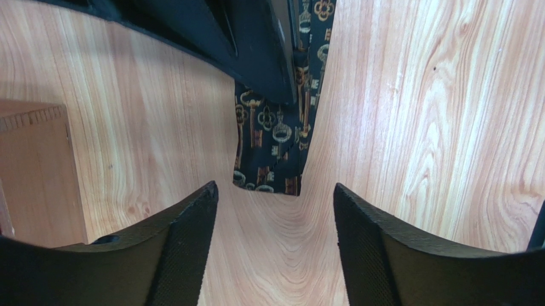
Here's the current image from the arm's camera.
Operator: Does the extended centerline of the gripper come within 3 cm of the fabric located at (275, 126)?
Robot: Yep.
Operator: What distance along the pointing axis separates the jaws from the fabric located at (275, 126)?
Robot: 32 mm in the pointing direction.
